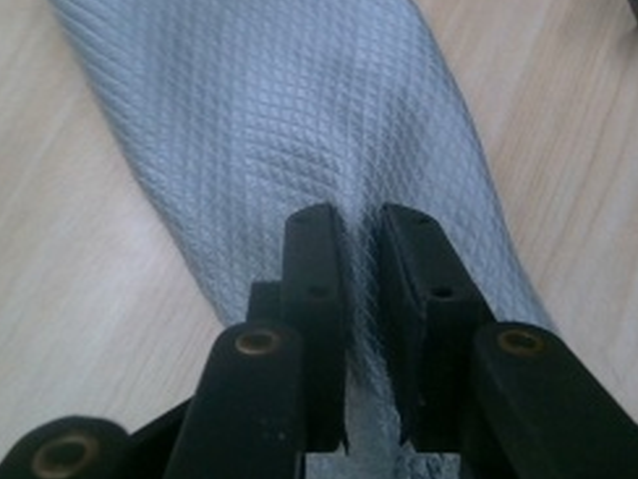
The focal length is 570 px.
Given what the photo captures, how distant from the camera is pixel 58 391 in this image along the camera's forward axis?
0.378 ft

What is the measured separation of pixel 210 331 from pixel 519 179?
0.260ft

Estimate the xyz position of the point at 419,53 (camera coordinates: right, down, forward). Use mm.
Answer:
(22, -40, 122)

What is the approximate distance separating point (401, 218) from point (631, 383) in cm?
7.1

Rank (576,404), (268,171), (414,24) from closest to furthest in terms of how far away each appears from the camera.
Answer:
(576,404) → (268,171) → (414,24)

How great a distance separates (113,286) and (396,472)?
69 mm

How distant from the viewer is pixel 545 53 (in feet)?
0.472

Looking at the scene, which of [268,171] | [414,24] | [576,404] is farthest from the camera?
[414,24]

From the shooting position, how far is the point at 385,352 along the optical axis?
0.314 ft

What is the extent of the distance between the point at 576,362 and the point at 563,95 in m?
0.095

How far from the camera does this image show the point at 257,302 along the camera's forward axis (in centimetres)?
8.4

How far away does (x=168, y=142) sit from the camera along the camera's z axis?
107mm

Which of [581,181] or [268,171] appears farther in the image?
[581,181]

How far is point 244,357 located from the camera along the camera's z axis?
0.224 feet

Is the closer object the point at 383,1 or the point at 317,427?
the point at 317,427

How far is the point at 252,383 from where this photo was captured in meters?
0.064

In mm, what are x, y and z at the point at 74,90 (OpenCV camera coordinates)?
(-57, -35, 128)

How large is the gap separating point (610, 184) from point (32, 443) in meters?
0.131

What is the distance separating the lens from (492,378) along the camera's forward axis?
6.5 cm

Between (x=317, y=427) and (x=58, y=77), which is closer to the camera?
(x=317, y=427)

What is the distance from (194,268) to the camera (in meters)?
0.107

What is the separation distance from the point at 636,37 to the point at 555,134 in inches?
1.49

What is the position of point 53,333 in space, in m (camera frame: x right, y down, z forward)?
(-0.055, 0.020, 0.118)
